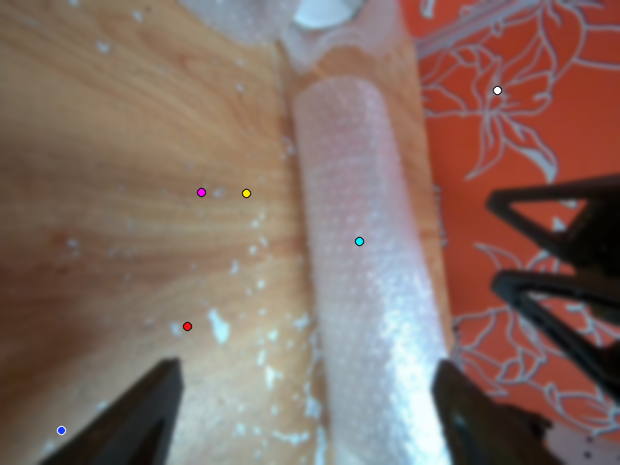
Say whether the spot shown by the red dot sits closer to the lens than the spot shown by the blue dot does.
No
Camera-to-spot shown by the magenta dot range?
I'd estimate 14.9 cm.
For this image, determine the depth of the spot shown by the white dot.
Its depth is about 62.2 cm.
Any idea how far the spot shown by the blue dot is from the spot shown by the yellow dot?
It's about 13.0 cm.
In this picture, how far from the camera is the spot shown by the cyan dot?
The spot shown by the cyan dot sits about 19.3 cm away.
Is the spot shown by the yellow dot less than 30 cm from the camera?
Yes
